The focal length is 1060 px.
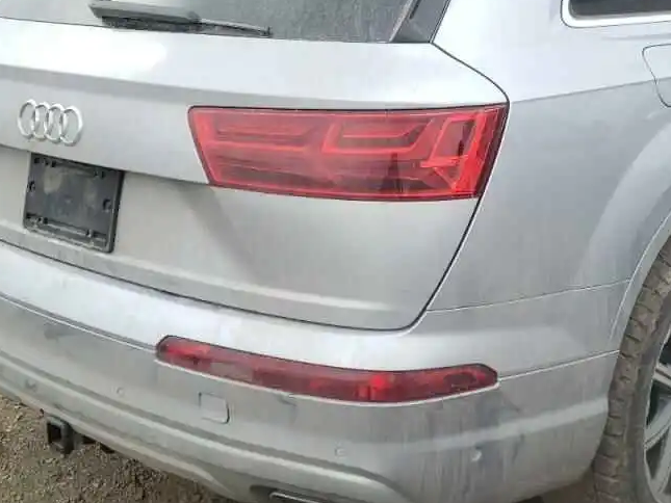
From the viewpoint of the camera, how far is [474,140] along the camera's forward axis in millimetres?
1867

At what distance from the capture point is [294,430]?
6.37 ft

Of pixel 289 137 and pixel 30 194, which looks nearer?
pixel 289 137

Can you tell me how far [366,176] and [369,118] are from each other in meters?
0.10

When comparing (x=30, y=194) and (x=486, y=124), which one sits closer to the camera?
(x=486, y=124)

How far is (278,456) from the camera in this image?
6.49ft

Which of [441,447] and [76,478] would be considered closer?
[441,447]

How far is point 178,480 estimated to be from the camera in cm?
304

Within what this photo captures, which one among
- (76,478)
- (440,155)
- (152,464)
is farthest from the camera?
(76,478)

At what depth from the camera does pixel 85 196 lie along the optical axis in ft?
7.31

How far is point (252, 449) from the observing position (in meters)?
2.00

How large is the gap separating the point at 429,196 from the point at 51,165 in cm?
89

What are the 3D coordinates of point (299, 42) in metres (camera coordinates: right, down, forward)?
(-0.07, -0.39, 1.98)

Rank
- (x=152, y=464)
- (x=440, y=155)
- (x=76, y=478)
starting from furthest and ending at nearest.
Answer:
(x=76, y=478)
(x=152, y=464)
(x=440, y=155)

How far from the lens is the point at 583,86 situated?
2.06 metres

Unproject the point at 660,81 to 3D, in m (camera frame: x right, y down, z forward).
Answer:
(0.71, -0.37, 2.26)

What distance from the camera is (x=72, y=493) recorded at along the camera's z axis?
10.0 feet

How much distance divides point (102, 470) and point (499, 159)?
176 centimetres

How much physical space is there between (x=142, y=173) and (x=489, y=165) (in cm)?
67

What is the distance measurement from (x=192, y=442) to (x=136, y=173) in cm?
53

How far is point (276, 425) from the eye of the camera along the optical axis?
6.42 feet

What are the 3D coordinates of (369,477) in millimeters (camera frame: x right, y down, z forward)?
(63, 406, 1931)

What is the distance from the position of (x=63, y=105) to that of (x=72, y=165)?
12cm
